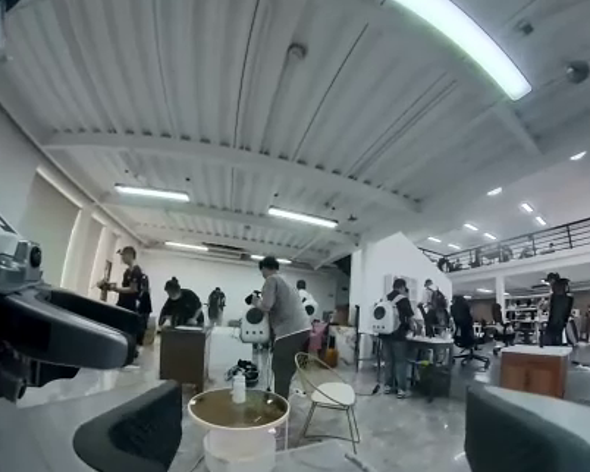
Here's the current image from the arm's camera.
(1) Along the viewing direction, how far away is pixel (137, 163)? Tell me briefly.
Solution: From the lens, pixel (137, 163) is about 2.90 metres away.
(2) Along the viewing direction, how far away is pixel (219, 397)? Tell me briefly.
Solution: From the lens, pixel (219, 397) is about 1.11 metres away.
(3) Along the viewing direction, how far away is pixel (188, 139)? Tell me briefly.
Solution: From the lens, pixel (188, 139) is about 2.49 metres away.
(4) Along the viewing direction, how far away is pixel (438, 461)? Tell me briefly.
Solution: From the lens, pixel (438, 461) is about 0.85 metres away.
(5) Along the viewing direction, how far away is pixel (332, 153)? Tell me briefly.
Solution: From the lens, pixel (332, 153) is about 2.59 metres away.
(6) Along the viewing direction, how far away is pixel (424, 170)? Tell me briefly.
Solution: From the lens, pixel (424, 170) is about 2.58 metres away.
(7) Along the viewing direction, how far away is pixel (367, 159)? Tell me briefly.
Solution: The picture puts pixel (367, 159) at a depth of 2.59 metres.
